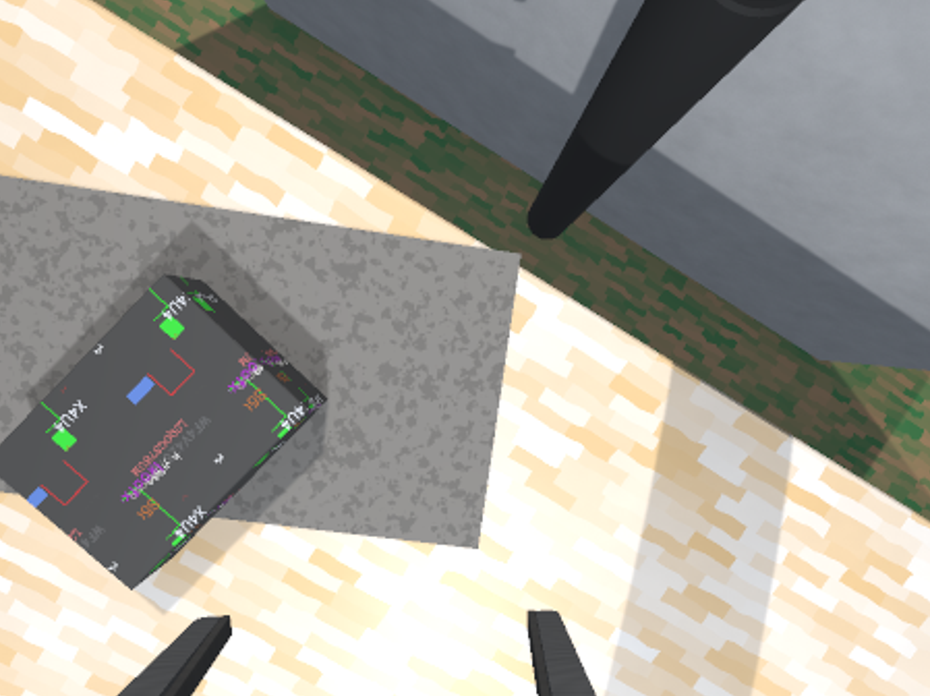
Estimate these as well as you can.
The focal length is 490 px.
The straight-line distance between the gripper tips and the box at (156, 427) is 23 centimetres.
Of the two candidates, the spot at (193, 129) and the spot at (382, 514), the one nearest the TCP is the spot at (382, 514).
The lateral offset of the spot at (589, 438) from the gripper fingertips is 11 centimetres right.
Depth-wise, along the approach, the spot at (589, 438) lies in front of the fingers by 21 centimetres.
